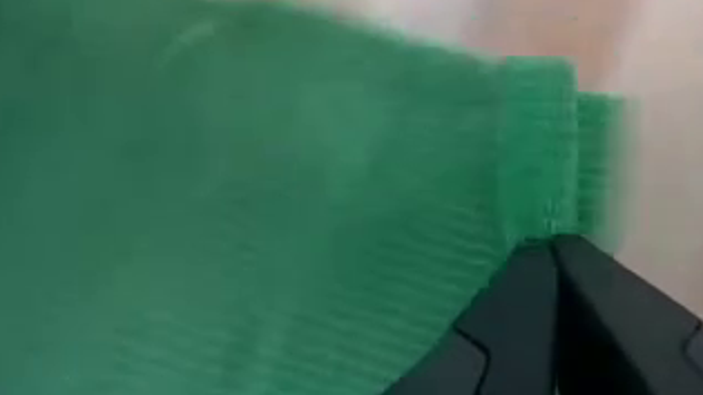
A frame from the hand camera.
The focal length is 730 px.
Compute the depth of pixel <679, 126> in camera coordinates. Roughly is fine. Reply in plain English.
The range from the camera to pixel <679, 126> is 132 mm.

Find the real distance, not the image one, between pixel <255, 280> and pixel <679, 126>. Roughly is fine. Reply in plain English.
As the crow flies, pixel <255, 280> to pixel <679, 126> is 84 mm.

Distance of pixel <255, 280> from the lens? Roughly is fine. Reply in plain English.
Pixel <255, 280> has a depth from the camera of 131 mm.

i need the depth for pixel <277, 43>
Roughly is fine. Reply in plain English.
Judging by eye, pixel <277, 43> is 139 mm from the camera.

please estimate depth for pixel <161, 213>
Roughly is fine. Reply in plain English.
In this image, the depth of pixel <161, 213> is roughly 135 mm.

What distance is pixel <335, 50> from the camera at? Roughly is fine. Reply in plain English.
Pixel <335, 50> sits 137 mm from the camera.

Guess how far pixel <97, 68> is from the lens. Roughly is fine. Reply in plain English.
Judging by eye, pixel <97, 68> is 140 mm from the camera.

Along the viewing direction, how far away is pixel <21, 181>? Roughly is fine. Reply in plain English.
The estimated depth of pixel <21, 181> from the camera is 138 mm.

